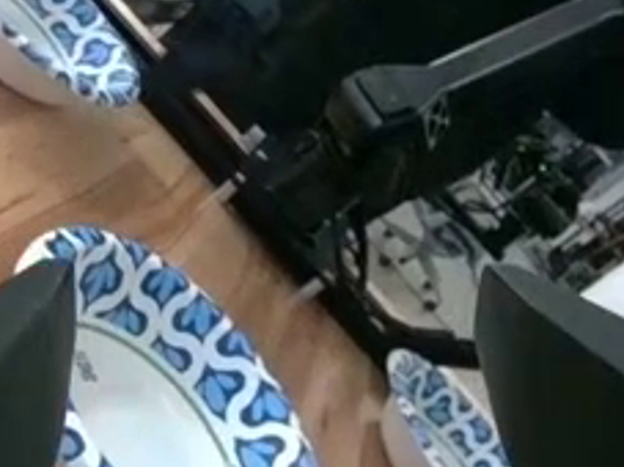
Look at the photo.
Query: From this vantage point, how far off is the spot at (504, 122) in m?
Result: ~0.733 metres
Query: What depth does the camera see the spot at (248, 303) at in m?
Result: ~0.642 metres
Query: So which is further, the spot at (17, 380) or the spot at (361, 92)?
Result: the spot at (361, 92)
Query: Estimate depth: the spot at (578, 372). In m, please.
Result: ~0.086 metres
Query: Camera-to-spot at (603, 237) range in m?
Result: ~4.616 metres
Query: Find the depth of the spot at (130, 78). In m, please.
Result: ~0.634 metres
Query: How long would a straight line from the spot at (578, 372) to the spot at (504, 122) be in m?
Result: ~0.668 metres
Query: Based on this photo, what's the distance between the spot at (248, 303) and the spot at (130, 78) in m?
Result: ~0.184 metres
